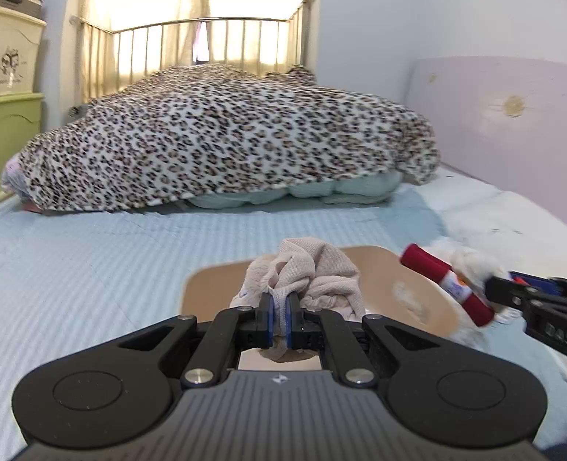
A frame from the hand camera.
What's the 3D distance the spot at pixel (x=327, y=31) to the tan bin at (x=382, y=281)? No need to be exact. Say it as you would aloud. Fifty-two inches
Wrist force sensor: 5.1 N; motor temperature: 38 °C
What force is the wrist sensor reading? 5.1 N
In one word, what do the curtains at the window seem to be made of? fabric
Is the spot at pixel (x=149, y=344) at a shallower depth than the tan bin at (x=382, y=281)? Yes
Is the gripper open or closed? The gripper is mostly closed, with only a small gap between its fingers.
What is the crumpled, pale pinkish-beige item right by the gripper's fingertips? a cloth or towel
